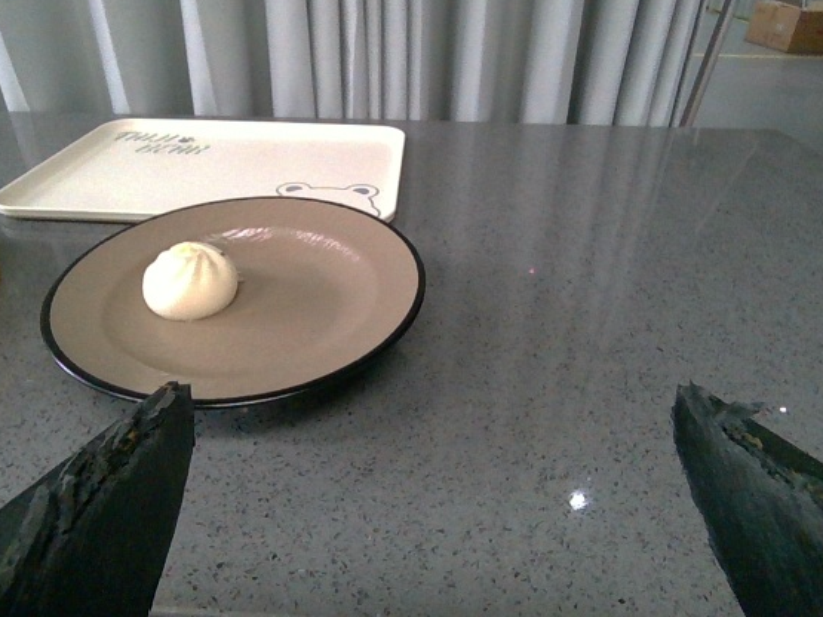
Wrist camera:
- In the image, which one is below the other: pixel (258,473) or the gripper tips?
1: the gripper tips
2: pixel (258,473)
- 2
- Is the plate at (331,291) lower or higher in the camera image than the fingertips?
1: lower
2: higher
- 2
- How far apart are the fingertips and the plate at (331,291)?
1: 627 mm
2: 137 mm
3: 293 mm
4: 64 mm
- 3
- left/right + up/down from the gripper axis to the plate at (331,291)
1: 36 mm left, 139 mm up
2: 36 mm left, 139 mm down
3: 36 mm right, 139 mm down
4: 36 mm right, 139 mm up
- 2
